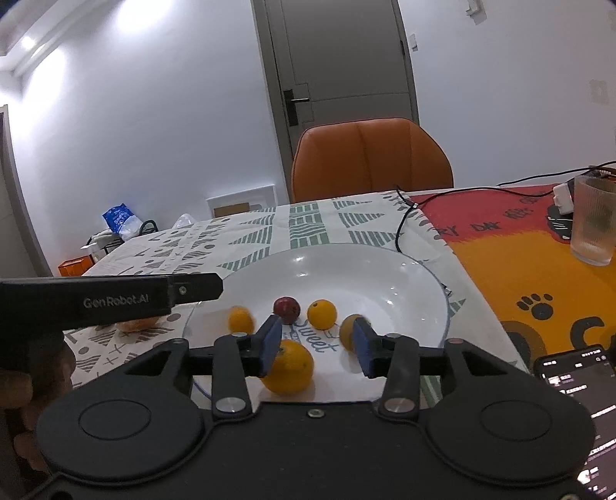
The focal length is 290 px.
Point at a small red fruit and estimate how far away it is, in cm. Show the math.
Location: (287, 308)
Opposite edges: (277, 299), (296, 319)
Apparent span = sqrt((296 - 277)**2 + (319 - 299)**2) = 28 px
Actual span ~ 2.3 cm
Distance = focal length * actual span / apparent span = 290 * 2.3 / 28 = 23.8 cm
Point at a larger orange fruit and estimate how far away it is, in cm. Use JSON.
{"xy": [292, 370], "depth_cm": 16.7}
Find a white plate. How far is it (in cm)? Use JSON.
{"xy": [381, 285], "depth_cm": 25.3}
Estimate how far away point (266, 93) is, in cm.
150.3
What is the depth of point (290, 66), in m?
1.432
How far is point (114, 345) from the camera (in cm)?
25.0
